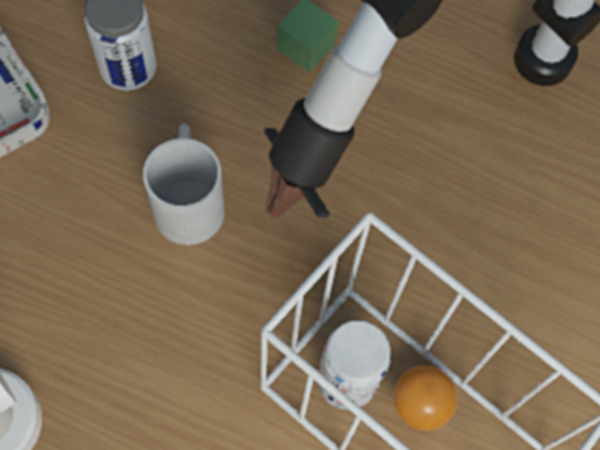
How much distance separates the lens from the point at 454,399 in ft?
3.186

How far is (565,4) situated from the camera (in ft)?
3.391

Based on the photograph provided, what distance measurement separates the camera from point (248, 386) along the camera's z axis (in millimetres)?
1017

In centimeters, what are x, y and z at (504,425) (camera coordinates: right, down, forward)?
(21.4, 21.1, 101.1)

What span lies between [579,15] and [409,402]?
0.456 metres

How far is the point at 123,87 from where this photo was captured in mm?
1128

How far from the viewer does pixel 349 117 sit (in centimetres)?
87.3

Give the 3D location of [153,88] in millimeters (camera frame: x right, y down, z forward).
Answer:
(-173, -161, 1144)

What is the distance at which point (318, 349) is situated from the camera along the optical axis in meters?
1.034

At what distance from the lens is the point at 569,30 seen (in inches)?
41.51

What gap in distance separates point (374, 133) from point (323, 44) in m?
0.122

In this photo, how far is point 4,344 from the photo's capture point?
102.3 cm

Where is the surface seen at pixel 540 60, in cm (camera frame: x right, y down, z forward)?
(28.4, -19.4, 113.8)

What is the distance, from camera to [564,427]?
101.3 centimetres
